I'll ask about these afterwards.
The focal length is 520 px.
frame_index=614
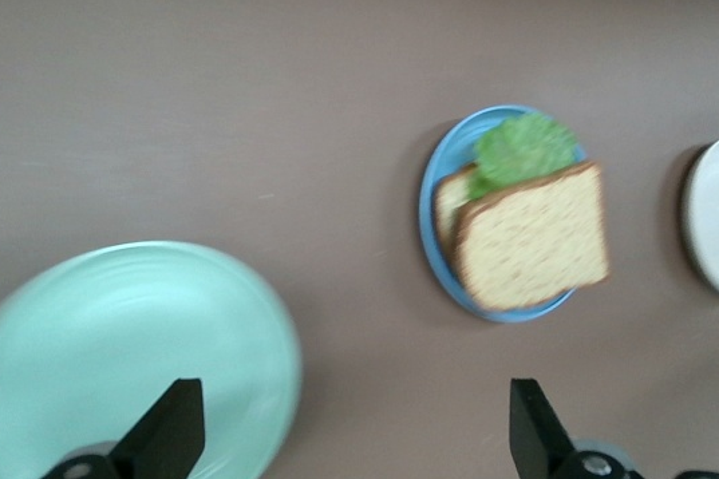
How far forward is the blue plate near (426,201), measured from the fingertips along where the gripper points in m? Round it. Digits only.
0.30
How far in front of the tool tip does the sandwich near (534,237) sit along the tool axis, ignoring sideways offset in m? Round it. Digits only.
0.30
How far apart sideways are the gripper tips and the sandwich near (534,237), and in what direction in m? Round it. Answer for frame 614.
right: 0.14
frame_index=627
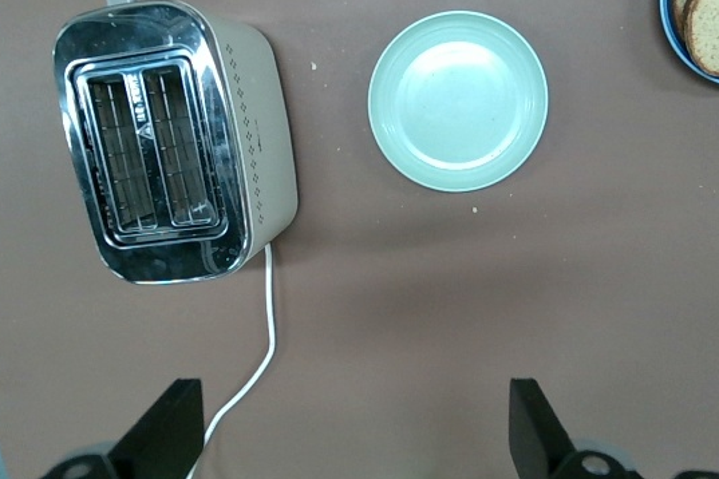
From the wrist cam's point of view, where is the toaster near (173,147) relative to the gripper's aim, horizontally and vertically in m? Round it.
left: 0.19; up: 0.08
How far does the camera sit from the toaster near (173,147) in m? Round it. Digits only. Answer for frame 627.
0.47
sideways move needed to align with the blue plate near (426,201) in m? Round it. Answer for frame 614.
right: 0.04
